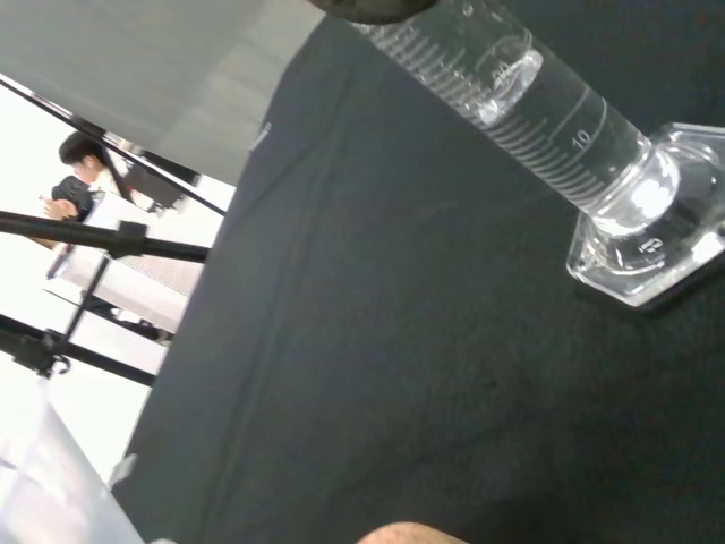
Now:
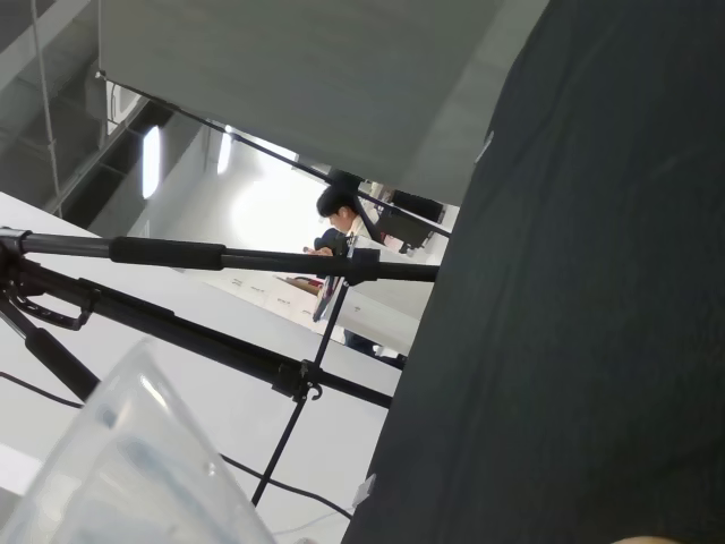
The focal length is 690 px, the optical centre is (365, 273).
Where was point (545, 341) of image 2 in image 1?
[318, 344]
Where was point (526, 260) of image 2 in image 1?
[302, 264]
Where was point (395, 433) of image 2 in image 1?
[159, 414]
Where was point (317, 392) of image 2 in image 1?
[65, 366]
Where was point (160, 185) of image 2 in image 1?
out of view
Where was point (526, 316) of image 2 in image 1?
[301, 318]
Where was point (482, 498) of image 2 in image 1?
[254, 480]
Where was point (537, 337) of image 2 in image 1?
[311, 339]
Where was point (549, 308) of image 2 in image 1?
[323, 315]
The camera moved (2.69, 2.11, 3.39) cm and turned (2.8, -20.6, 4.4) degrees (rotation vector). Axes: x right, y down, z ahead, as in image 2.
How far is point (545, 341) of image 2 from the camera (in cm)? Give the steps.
Match in image 1: (318, 344)
Lens distortion: small
Without the rotation = (318, 344) rotated by (-2.8, 20.6, -4.4) degrees = (580, 376)
Parallax in x = 580 - 545 = 35 px
Pixels from centre = 580 - 365 = 215 px
Depth = (focal length · move right - pixels from centre · move ahead) / parallax = (690 · 2.69 - 215 · 3.39) / 35 = (1856.1 - 728.85) / 35 = 1127.25 / 35 = 32.2 cm
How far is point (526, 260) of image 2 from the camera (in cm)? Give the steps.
Match in image 1: (302, 264)
Lens distortion: small
Without the rotation = (302, 264) rotated by (-2.8, 20.6, -4.4) degrees = (555, 294)
Parallax in y = 294 - 260 = 34 px
Pixels from centre = 294 - 273 = 21 px
Depth = (focal length · move down - pixels from centre · move ahead) / parallax = (690 · 2.11 - 21 · 3.39) / 34 = (1455.9 - 71.19) / 34 = 1384.71 / 34 = 40.7 cm
